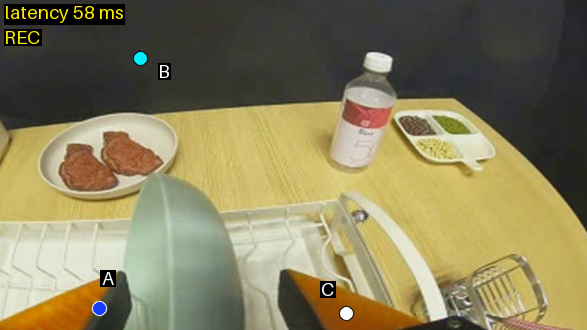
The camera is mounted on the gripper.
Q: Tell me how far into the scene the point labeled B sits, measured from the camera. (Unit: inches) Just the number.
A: 19
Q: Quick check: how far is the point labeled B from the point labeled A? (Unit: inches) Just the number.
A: 20
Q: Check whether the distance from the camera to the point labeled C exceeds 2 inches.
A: yep
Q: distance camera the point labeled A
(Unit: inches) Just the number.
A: 4
